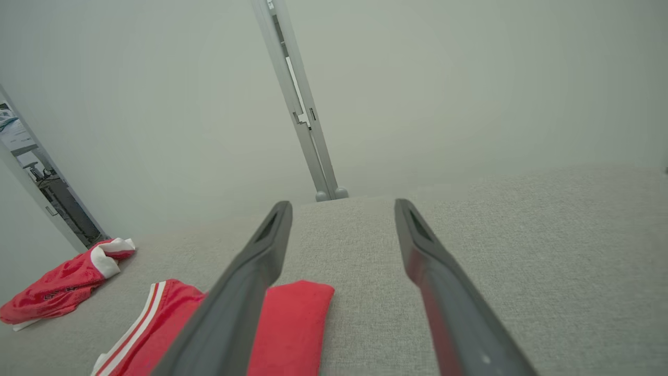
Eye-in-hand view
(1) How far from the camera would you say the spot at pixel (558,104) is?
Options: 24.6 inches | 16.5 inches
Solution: 24.6 inches
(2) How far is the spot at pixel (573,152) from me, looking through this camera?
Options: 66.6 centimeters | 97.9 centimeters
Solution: 66.6 centimeters
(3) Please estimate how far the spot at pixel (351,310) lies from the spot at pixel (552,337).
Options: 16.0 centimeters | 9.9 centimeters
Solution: 16.0 centimeters
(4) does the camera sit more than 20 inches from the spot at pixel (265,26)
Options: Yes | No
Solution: Yes
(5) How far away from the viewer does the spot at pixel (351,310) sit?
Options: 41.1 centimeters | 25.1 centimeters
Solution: 25.1 centimeters
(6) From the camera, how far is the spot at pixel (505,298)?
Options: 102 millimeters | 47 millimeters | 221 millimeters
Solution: 221 millimeters
